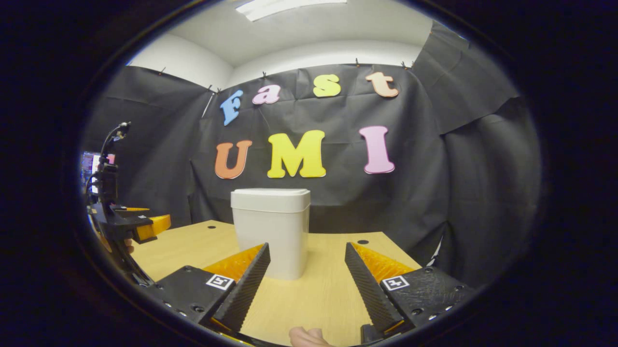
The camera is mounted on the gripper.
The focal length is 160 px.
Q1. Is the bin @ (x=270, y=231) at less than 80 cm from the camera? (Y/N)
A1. Y

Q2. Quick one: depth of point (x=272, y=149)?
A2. approximately 90.3 cm

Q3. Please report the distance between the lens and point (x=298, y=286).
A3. approximately 32.2 cm

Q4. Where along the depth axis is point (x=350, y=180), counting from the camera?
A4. approximately 77.5 cm

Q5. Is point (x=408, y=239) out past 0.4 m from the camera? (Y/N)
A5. Y

